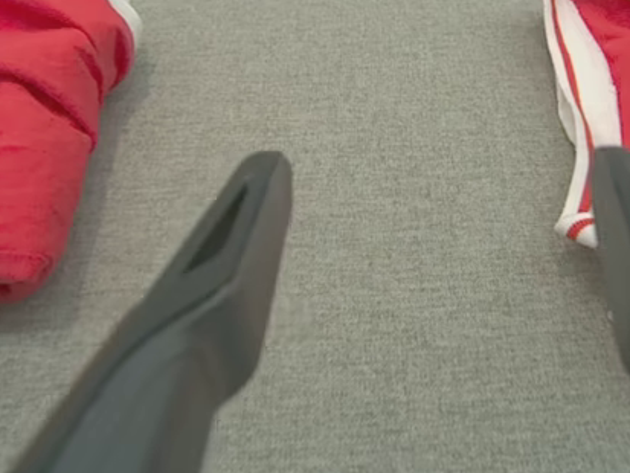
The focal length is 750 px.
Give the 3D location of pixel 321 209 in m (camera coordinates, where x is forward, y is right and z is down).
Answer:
(0.259, 0.002, -0.009)

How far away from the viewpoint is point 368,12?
14.07 inches

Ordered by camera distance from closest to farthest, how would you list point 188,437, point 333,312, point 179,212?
point 188,437 < point 333,312 < point 179,212

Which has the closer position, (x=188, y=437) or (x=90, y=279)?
(x=188, y=437)

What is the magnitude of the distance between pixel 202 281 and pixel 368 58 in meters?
0.252

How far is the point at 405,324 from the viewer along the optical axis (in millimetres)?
226

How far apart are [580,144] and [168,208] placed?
0.467 feet

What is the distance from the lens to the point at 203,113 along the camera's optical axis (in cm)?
30.2

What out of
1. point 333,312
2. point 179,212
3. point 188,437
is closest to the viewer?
point 188,437

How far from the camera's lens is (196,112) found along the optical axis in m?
0.304

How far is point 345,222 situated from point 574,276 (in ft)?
0.249

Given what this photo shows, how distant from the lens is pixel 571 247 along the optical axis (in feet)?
0.783

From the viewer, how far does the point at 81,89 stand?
0.268 meters

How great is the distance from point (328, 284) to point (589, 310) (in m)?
0.079

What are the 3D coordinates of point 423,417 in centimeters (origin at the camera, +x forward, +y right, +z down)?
(20.8, 2.9, 4.8)

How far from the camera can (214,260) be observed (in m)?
0.093

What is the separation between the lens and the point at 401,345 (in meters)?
0.222

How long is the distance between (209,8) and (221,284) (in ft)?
1.022

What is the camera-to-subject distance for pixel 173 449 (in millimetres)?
77

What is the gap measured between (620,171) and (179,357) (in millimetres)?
59

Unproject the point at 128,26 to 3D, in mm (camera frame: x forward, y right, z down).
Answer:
(302, -74, -83)

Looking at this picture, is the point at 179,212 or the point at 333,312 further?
the point at 179,212
